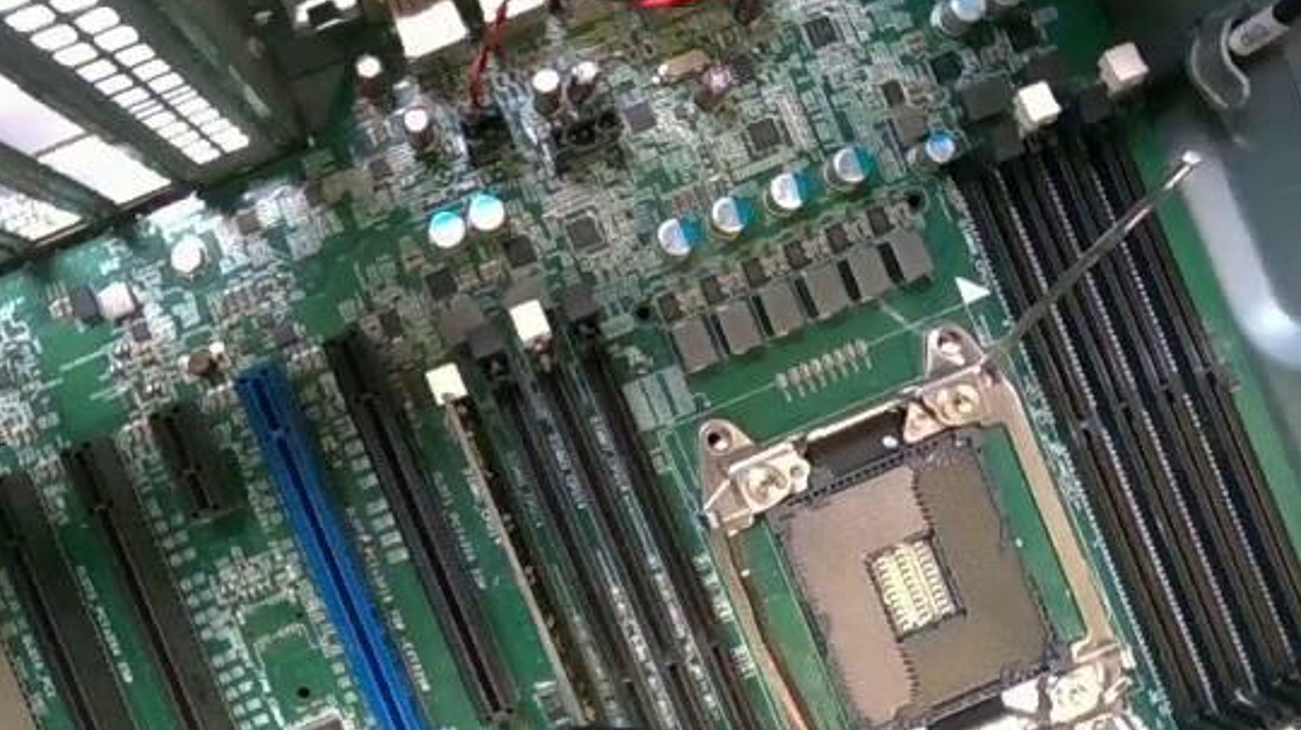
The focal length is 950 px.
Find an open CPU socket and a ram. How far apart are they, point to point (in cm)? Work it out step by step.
Open CPU socket: at (926, 589), depth ~ 21.3 cm
Ram: at (499, 538), depth ~ 21.1 cm
Difference across the image ~ 9.7 cm
Depth difference = 21.3 - 21.1 = 0.2 cm
Straight-line distance = sqrt(difference across the image**2 + depth difference**2) = sqrt(9.7**2 + 0.2**2) = 9.7 cm
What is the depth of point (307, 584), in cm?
21.2
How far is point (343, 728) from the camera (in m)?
0.21
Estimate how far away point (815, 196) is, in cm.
21.3
